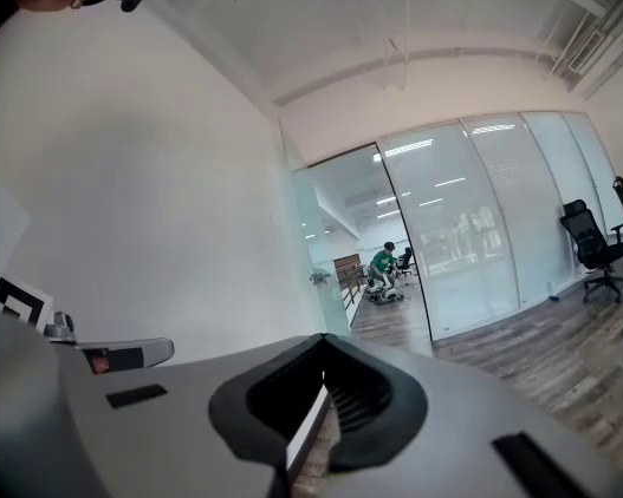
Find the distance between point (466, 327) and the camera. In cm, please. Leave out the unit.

142.0

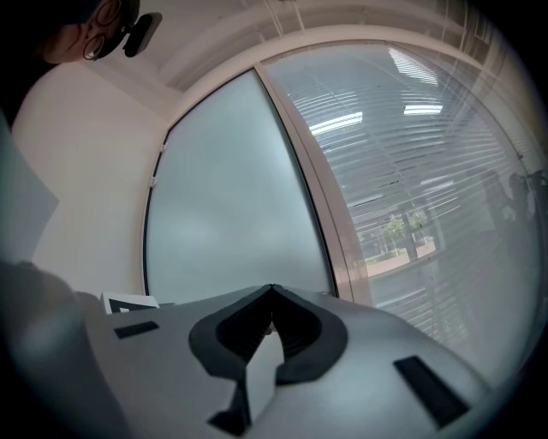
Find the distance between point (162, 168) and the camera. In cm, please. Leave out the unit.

64.4

